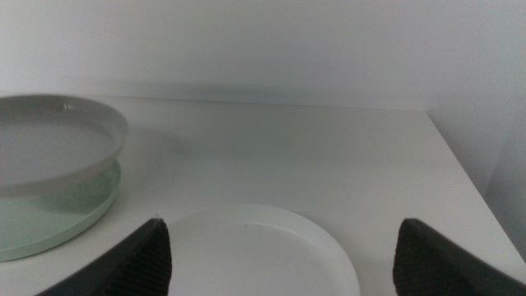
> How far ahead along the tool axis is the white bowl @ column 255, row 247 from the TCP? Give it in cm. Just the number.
18.7
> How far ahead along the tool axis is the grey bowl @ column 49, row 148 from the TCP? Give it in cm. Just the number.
26.7
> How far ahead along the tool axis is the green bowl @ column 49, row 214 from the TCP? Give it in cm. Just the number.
22.5
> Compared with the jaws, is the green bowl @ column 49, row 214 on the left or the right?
left
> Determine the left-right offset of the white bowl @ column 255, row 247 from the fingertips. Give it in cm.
1.3 to the left
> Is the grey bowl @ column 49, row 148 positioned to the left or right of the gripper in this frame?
left
